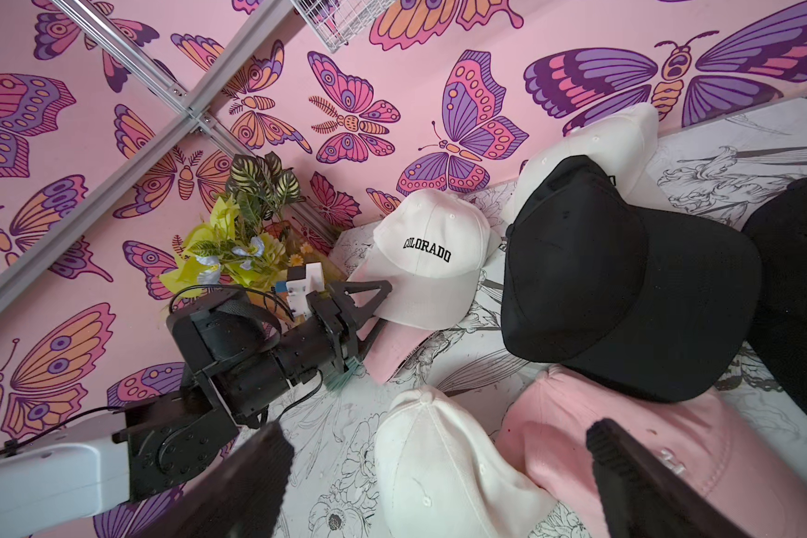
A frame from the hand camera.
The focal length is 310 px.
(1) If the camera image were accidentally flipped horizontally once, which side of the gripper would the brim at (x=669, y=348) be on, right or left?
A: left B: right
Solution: A: left
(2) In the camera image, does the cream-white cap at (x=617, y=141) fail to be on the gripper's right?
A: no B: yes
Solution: A: no
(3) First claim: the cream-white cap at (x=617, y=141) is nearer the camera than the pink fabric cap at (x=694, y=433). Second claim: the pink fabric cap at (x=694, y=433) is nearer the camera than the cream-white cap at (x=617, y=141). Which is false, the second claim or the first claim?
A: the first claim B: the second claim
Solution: A: the first claim
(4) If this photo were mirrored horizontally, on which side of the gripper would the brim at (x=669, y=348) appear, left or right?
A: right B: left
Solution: B: left
